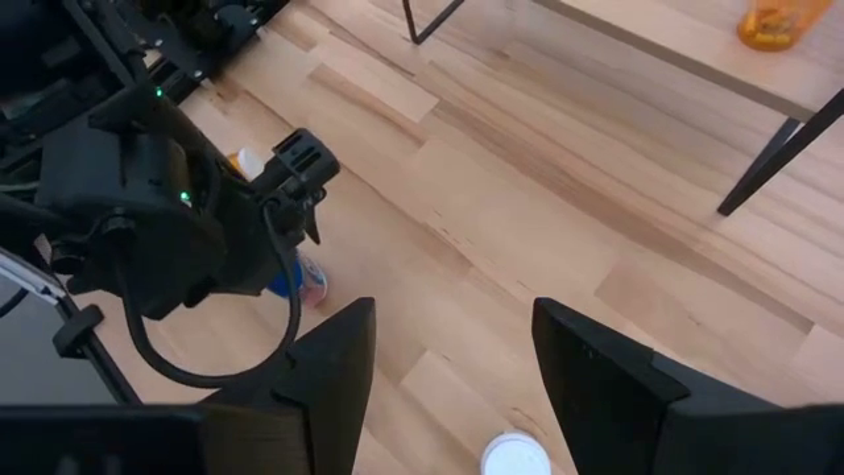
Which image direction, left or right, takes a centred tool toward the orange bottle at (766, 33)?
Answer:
Right.
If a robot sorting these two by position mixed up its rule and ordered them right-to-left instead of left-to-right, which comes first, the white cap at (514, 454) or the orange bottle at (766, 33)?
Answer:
The orange bottle.
